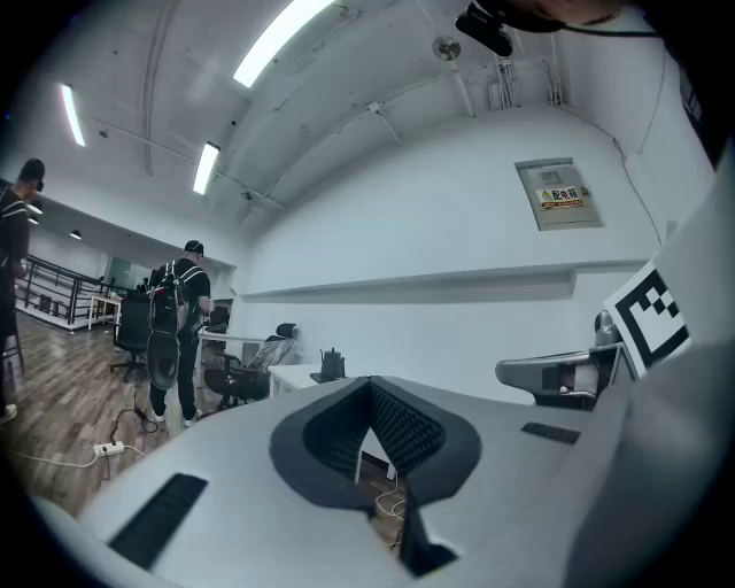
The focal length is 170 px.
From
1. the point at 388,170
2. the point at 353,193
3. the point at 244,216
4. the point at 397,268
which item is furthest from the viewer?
the point at 244,216

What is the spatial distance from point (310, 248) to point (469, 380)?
1.988 meters

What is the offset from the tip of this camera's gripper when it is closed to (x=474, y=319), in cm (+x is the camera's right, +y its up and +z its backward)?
(66.8, -11.8, -88.1)

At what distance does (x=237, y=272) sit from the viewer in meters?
3.382

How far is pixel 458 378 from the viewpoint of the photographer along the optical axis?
0.956m

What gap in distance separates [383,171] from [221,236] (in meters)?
3.704

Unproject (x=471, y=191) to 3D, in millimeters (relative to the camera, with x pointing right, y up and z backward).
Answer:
(721, 712, -1004)

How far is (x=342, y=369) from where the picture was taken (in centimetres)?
102.6

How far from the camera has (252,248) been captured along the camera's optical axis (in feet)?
11.258

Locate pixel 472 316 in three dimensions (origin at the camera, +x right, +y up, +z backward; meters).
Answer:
(0.667, -0.151, -1.005)

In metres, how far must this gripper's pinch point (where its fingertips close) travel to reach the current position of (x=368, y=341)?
1.351

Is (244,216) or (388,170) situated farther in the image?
(244,216)

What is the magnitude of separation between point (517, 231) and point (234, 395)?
2.536 m

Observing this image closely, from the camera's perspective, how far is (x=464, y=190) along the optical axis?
1035 mm

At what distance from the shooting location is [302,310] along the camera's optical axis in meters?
2.035

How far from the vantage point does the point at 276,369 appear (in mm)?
1071

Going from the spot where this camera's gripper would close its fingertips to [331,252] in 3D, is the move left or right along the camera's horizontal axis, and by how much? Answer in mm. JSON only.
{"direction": "left", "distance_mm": 384}

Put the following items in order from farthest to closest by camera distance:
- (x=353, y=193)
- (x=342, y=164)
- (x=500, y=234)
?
(x=342, y=164)
(x=353, y=193)
(x=500, y=234)

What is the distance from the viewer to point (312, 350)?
1774 mm

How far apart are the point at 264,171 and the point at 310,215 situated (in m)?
1.181

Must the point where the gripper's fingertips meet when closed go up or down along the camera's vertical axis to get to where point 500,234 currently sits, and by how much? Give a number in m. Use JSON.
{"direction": "up", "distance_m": 0.400}

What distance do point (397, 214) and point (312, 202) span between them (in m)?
1.505

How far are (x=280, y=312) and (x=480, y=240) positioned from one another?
2.469 m

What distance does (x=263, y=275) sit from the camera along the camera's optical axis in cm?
267.0

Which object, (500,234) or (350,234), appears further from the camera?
(350,234)

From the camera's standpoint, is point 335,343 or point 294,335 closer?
point 335,343

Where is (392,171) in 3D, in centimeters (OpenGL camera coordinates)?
(23.3, 117.8, -147.3)
